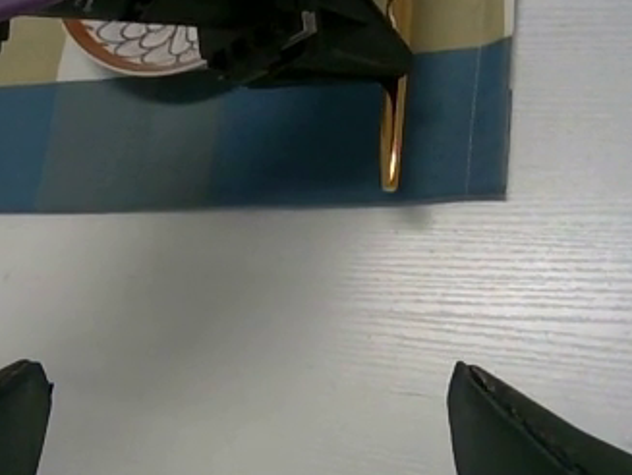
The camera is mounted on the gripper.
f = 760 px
Depth of the surface at <136, 325> from the viewer? Round it. Say it as you would aloud. Forty-eight centimetres
How far away does the surface at <613, 456> sit from the point where this was shot? Round it. Say it as you would aloud. Ten centimetres
Find the distance between the surface at <586, 168> and the camera. Round it. Say it as you would aloud. Forty-two centimetres
Which one is closer up, the surface at <122, 6> or the surface at <126, 269>? The surface at <122, 6>
